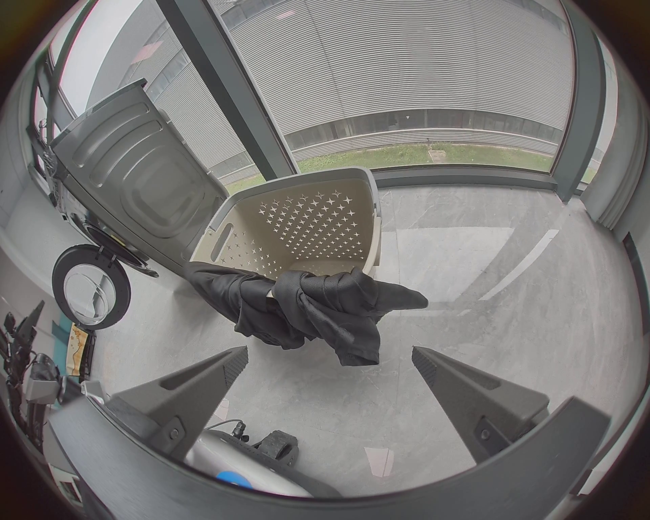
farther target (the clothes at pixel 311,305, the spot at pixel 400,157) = spot at pixel 400,157
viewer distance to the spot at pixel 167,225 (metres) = 0.436
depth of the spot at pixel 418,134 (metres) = 0.594
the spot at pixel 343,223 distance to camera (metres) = 0.452
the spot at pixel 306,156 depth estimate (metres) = 0.780
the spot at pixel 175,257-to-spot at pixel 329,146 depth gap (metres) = 0.257
